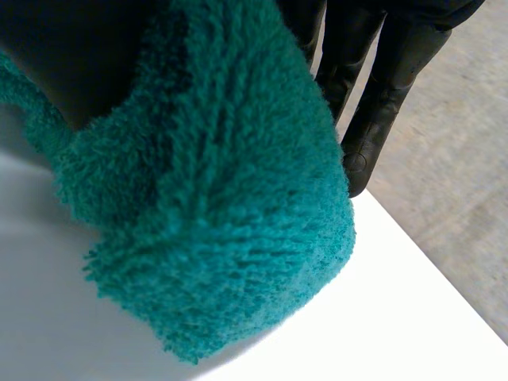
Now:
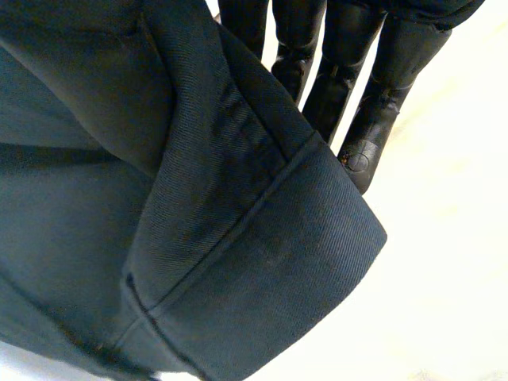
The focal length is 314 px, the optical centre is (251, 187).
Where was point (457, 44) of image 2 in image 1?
out of view
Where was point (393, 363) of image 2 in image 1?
out of view
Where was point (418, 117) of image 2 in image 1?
out of view
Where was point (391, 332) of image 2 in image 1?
out of view
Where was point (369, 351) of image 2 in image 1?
out of view
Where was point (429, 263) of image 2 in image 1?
out of view
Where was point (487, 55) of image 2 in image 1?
out of view
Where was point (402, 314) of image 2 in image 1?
out of view
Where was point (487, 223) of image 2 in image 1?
out of view
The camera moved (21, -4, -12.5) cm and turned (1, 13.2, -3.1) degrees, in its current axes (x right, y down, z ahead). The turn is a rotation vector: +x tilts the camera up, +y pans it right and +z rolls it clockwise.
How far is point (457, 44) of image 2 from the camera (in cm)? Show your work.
Same point in image 1: out of view, so can't triangulate
Estimated depth: about 61.9 cm
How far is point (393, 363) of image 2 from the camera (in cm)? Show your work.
Same point in image 1: out of view, so can't triangulate
Estimated depth: about 56.3 cm
